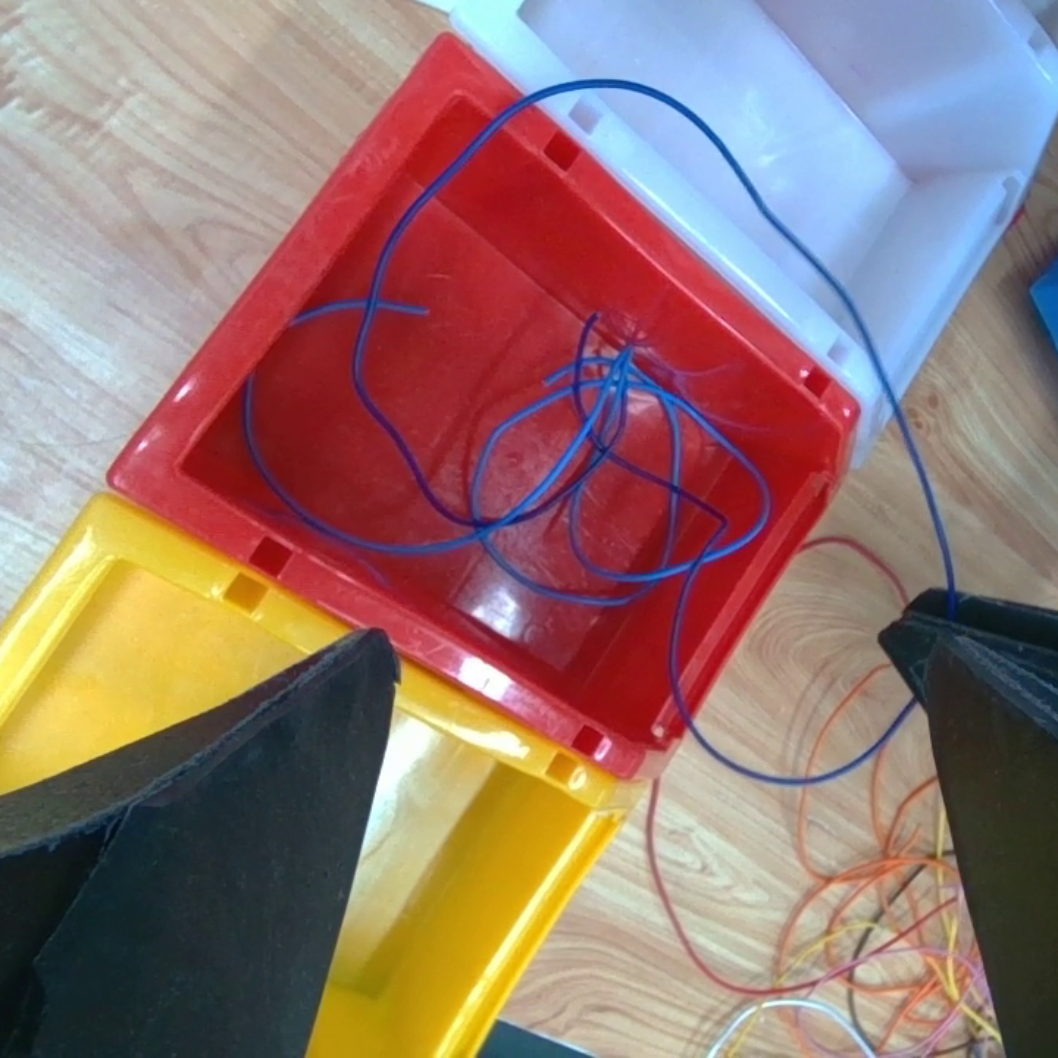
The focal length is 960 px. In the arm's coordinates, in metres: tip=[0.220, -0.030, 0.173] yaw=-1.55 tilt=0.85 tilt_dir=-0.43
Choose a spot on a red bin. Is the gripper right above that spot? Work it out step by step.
Red bin: at (175, 453)
Where the gripper would land: (432, 533)
Error right in the image ≈ -0.068 m
Error up in the image ≈ 0.028 m
Image right, in the arm's axes = (cos(yaw), sin(yaw)) = (cos(-1.55), sin(-1.55)) = (0.021, -1.000)
Image up, in the arm's axes = (-sin(yaw), cos(yaw)) = (1.000, 0.021)
Move = error right × image right + error up × image up = -0.068 × (0.021, -1.000) + 0.028 × (1.000, 0.021) = (0.027, 0.069) m
Goal = tip + move = (0.220, -0.030) + (0.027, 0.069) = (0.247, 0.039) m
Distance to move = √(0.027² + 0.069²) = 0.074 m
Lined up (within 0.02 m)? 0.074 ≥ 0.02, so no
